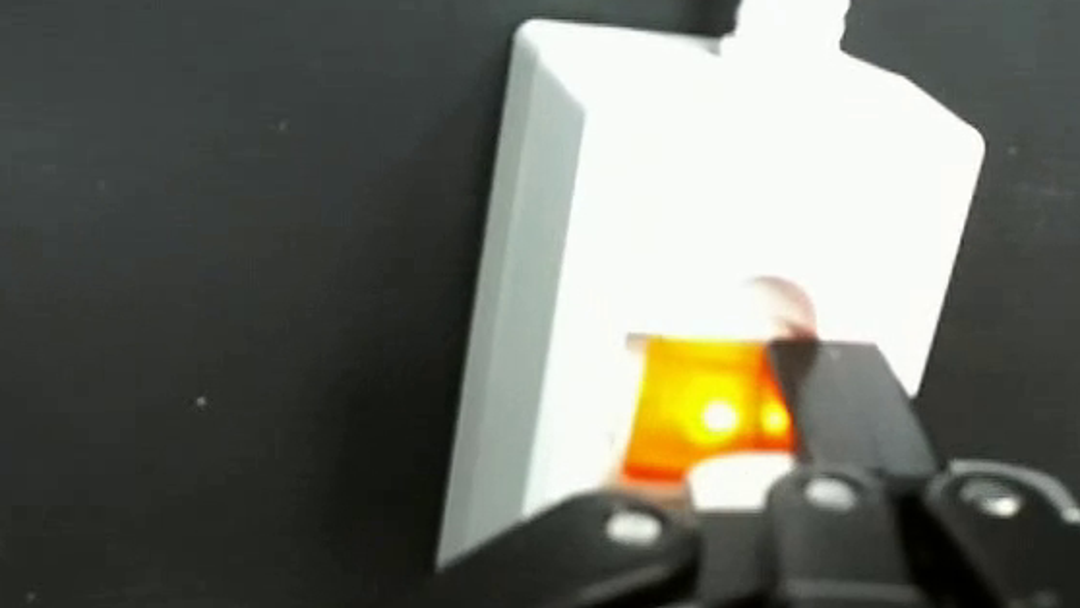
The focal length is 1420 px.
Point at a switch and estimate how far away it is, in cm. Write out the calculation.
Pixel: (703, 411)
Opposite edges: (706, 462), (712, 340)
Span in the image = √((712 - 706)² + (462 - 340)²) = 122 px
Actual span ≈ 1.5 cm
Distance = focal length × actual span / span in the image = 1420 × 1.5 / 122 = 17.5 cm
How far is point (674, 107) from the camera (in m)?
0.160
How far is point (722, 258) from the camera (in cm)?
16.5
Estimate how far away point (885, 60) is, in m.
0.203
